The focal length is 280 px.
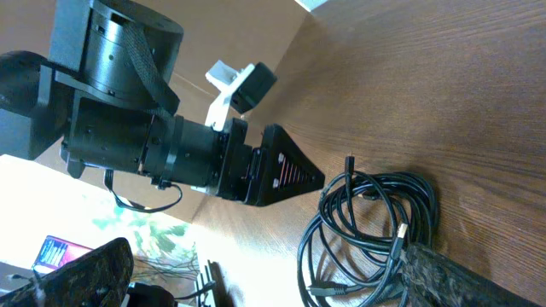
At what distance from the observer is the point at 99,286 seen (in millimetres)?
77

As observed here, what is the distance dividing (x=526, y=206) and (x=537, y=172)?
0.090 feet

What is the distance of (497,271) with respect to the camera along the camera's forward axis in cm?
19.6

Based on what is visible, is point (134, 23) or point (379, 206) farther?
point (379, 206)

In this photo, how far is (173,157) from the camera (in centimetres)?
21.3

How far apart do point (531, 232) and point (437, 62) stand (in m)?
0.23

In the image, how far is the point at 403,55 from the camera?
403 mm

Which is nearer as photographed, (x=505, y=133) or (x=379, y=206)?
(x=505, y=133)

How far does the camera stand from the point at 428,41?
371 millimetres

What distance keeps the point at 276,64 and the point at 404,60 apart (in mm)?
586

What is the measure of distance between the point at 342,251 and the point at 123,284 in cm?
27.9

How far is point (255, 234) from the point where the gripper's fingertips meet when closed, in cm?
44.2

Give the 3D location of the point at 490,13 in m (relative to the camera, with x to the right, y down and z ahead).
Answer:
(0.248, -0.157, 0.308)

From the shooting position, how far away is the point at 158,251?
7.740 ft

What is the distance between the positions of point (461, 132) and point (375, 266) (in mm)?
157

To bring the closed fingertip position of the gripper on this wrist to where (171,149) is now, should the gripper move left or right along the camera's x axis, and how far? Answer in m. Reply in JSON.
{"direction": "left", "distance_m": 0.076}

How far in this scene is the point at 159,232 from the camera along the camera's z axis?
7.829ft

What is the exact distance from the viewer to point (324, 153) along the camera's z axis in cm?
45.2

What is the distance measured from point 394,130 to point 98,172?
79.7cm

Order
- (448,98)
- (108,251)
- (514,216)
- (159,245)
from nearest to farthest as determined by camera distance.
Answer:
(108,251) < (514,216) < (448,98) < (159,245)

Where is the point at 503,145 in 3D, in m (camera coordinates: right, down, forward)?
(0.197, -0.006, 0.231)

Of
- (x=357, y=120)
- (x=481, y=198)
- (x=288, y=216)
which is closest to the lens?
(x=481, y=198)

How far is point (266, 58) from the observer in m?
0.92

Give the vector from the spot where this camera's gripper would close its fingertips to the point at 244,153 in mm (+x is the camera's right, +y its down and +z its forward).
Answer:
(-21, -35, 128)

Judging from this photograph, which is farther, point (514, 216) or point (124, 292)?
point (514, 216)

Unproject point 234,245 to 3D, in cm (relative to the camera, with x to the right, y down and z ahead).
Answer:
(-7.5, 19.0, 56.9)

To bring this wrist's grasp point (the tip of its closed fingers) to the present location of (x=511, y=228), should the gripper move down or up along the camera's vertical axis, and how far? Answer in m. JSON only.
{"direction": "down", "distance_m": 0.020}
